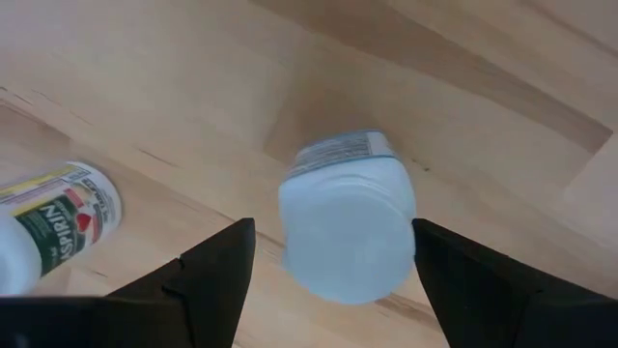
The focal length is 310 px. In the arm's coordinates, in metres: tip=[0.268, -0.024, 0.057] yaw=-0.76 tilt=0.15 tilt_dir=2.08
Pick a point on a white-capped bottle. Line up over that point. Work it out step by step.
White-capped bottle: pixel (350, 224)
Spot straight below the gripper: (336, 230)
Error right in the image ~ 0.004 m
Error up in the image ~ 0.010 m
Image right, in the arm's axes = (cos(yaw), sin(yaw)) = (cos(-0.76), sin(-0.76)) = (0.725, -0.689)
Image up, in the arm's axes = (-sin(yaw), cos(yaw)) = (0.689, 0.725)
Move = error right * image right + error up * image up = 0.004 * (0.725, -0.689) + 0.010 * (0.689, 0.725) = (0.010, 0.004) m
Goal = tip + move = (0.268, -0.024) + (0.010, 0.004) = (0.278, -0.020) m
Length of the move = sqrt(0.010**2 + 0.004**2) = 0.011 m
Already lined up (within 0.02 m)? 0.011 < 0.02, so yes
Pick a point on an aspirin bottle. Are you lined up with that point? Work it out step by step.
Aspirin bottle: pixel (53, 232)
Spot straight below the gripper: (336, 230)
Error right in the image ~ -0.135 m
Error up in the image ~ -0.019 m
Image right, in the arm's axes = (cos(yaw), sin(yaw)) = (cos(-0.76), sin(-0.76)) = (0.725, -0.689)
Image up, in the arm's axes = (-sin(yaw), cos(yaw)) = (0.689, 0.725)
Move = error right * image right + error up * image up = -0.135 * (0.725, -0.689) + (-0.019) * (0.689, 0.725) = (-0.111, 0.079) m
Goal = tip + move = (0.268, -0.024) + (-0.111, 0.079) = (0.157, 0.055) m
Length of the move = sqrt((-0.111)**2 + 0.079**2) = 0.136 m
Lined up (within 0.02 m)? 0.136 >= 0.02, so no
